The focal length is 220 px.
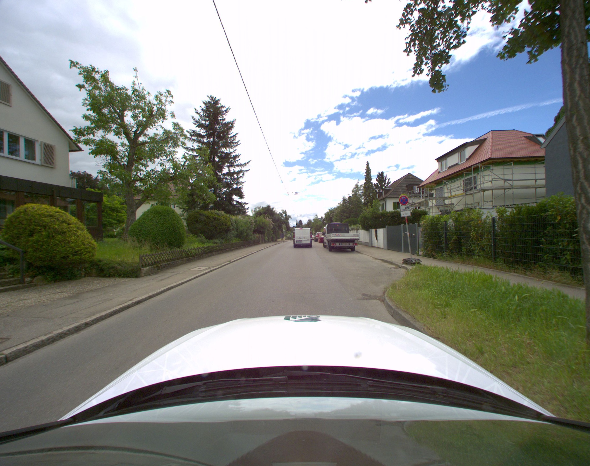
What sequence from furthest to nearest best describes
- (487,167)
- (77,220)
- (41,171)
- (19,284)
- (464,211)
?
(487,167), (41,171), (464,211), (77,220), (19,284)

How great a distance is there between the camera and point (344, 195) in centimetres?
3408

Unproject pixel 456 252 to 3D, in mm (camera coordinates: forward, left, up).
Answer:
(8682, -6186, -814)

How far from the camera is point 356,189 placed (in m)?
49.2

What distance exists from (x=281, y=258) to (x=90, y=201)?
40.3ft

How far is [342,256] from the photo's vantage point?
13.0 m

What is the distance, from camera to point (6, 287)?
5.60 metres

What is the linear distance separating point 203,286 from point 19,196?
11.4 meters

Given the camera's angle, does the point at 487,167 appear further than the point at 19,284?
Yes

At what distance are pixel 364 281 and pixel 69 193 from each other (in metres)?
16.2

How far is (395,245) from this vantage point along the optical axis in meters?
14.5

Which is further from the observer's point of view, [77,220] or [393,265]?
[393,265]

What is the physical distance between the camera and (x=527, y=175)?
18627mm

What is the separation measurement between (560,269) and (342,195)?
1145 inches

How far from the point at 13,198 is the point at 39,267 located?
10192 millimetres

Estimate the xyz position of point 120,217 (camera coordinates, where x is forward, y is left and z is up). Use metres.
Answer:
(26.61, 21.56, 1.73)

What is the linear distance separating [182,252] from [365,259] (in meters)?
9.21

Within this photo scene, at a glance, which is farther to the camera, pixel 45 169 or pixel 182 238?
pixel 45 169

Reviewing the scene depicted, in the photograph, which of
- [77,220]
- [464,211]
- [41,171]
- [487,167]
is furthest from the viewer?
[487,167]

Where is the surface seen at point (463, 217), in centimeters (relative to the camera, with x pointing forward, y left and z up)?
(872, -651, 54)

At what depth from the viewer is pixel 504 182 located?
1867cm

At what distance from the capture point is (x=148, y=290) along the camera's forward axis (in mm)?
5840

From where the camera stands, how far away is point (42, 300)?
16.5 ft
